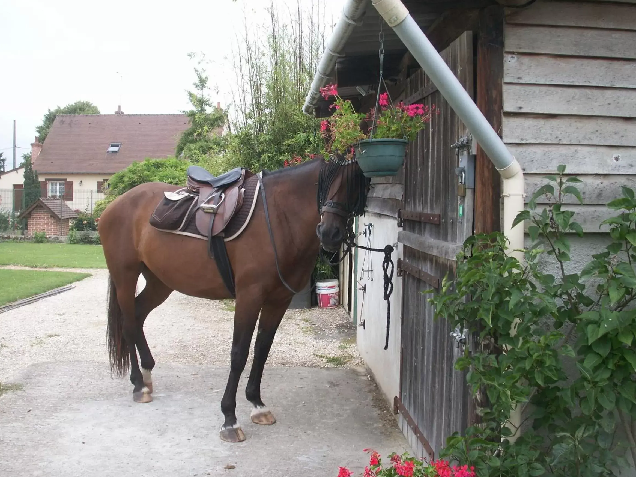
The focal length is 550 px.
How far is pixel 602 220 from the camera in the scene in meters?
2.40

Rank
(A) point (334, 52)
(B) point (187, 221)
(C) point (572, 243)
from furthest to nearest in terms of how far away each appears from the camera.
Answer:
(B) point (187, 221) > (A) point (334, 52) > (C) point (572, 243)

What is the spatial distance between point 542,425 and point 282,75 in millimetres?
7764

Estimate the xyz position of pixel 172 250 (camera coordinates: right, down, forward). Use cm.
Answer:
(-107, 9, 408)

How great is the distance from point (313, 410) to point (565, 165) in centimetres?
275

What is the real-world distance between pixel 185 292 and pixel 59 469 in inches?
61.3

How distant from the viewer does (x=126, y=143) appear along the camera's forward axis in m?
34.5

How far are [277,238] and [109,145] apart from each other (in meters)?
33.6

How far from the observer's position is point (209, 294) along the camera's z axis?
13.6 feet

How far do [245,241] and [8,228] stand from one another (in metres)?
23.8

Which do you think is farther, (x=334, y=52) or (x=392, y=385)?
(x=392, y=385)

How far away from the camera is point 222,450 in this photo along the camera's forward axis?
350cm

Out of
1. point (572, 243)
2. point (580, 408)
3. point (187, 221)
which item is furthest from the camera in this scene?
point (187, 221)

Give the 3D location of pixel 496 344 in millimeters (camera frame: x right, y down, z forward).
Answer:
(739, 440, 2262)

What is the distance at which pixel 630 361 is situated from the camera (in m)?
1.87

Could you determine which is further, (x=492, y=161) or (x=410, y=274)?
(x=410, y=274)

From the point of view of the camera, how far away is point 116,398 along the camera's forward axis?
4429mm

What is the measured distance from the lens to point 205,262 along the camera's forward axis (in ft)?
12.9

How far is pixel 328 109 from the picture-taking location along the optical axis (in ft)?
19.1

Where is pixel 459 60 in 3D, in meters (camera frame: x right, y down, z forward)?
(0.65, -0.82, 2.53)

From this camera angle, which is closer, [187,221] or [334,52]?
[334,52]

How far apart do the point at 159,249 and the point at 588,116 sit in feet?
9.98

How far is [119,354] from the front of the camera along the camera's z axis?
4.66m
